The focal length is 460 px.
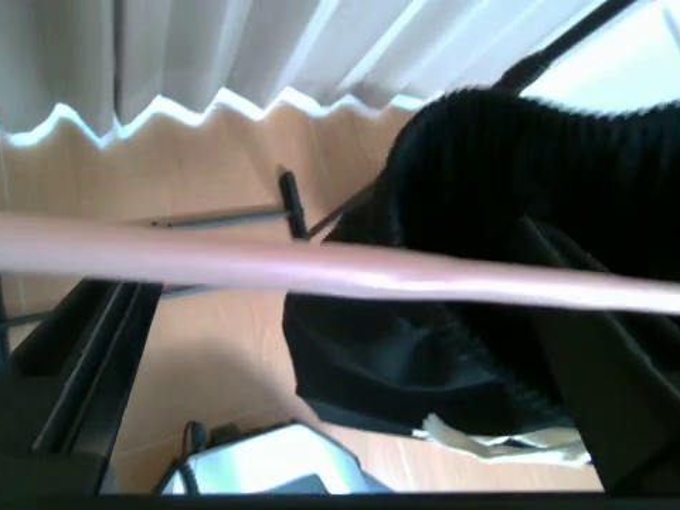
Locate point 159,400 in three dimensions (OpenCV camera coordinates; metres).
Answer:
(-0.415, 0.334, 1.025)

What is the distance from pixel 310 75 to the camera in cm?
117.6

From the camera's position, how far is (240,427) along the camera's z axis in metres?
1.090

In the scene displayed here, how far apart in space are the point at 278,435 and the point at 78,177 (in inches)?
29.72

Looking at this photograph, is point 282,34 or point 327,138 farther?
point 327,138

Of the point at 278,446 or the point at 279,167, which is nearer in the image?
the point at 278,446

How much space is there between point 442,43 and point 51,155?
967 mm

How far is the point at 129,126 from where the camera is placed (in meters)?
1.113

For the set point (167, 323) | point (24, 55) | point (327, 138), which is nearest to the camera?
point (24, 55)

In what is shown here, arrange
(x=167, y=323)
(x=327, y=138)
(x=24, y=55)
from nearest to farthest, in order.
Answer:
(x=24, y=55) < (x=167, y=323) < (x=327, y=138)

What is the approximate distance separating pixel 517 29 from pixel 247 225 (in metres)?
0.817

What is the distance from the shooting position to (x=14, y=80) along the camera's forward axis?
2.790ft

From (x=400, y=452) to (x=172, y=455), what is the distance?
59.5 cm

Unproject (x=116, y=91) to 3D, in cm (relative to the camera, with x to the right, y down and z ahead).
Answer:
(-49.1, -36.0, 97.5)

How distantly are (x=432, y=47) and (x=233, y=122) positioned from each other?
553 mm

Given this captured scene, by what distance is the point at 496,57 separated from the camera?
1.259 m

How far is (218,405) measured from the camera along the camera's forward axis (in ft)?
3.535

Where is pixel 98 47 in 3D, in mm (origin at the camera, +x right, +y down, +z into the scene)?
(-451, -388, 823)

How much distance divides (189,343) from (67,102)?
2.011 feet

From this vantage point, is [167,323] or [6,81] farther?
[167,323]

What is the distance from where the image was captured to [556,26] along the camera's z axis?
1147 millimetres

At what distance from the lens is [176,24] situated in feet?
2.869

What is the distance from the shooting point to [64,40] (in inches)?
31.84
